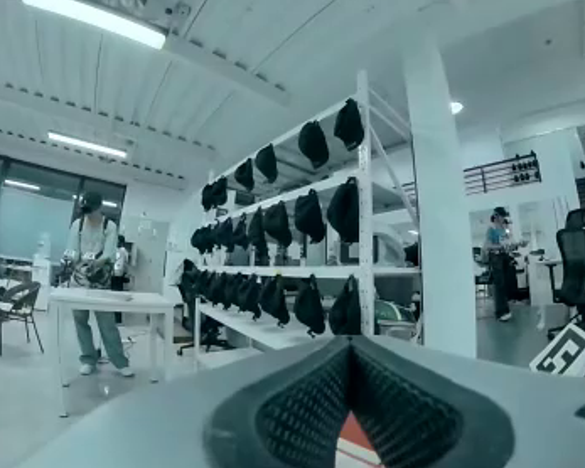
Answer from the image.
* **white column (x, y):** (439,204)
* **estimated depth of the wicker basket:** Not found
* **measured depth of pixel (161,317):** 411 cm
